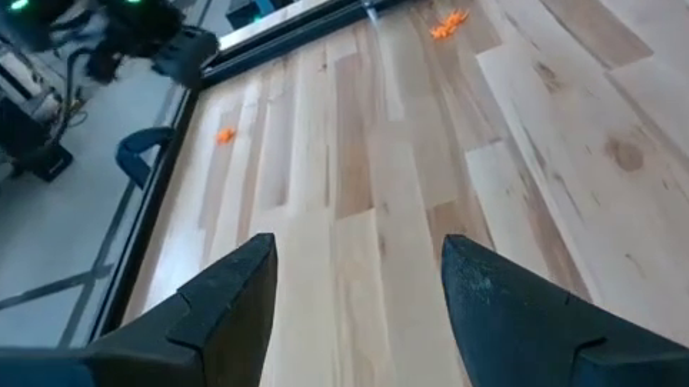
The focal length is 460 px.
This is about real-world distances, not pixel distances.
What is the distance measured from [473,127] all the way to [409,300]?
0.596 feet

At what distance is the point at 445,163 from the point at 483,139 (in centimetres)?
4.1

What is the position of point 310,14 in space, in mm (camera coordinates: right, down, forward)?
(-54, -284, 722)

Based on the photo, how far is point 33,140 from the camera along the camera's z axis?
10.015ft

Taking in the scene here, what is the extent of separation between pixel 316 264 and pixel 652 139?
0.910 ft

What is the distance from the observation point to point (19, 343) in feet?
6.704

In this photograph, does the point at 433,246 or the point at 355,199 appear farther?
the point at 355,199

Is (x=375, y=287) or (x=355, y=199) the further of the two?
(x=355, y=199)

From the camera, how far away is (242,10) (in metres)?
2.061

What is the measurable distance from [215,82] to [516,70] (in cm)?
48.9

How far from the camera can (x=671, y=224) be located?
11.96 inches

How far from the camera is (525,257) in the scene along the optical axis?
12.97 inches

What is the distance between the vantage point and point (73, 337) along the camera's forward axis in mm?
1904

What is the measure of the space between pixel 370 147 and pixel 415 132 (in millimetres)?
48

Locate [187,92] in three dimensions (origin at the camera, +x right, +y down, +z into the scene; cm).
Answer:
(-25.5, -16.6, 73.7)

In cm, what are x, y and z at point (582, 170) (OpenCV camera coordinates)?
(18.0, -1.8, 35.7)

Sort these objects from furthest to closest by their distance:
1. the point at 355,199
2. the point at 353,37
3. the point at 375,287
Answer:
the point at 353,37 → the point at 355,199 → the point at 375,287

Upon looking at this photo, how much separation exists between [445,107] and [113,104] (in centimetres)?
376.7

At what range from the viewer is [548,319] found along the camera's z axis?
0.227 feet

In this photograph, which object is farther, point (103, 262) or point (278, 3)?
point (103, 262)

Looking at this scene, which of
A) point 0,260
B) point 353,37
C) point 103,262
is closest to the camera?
point 353,37

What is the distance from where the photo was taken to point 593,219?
1.078 feet

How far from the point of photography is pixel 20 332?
209.9 centimetres
